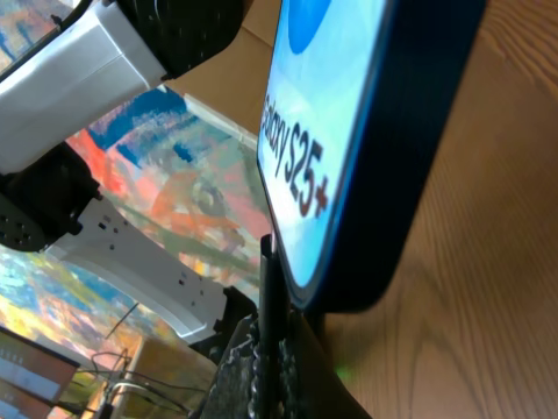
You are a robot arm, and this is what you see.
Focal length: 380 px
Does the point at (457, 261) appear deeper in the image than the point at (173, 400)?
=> no
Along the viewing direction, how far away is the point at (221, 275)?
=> about 123.0 centimeters
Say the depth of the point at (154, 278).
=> about 38.6 centimeters
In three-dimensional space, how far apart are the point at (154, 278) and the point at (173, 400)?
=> about 120.3 centimeters
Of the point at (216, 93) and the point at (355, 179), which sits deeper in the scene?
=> the point at (216, 93)
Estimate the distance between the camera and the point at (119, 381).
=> about 136.3 centimeters
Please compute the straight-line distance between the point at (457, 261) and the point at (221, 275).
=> about 92.9 centimeters
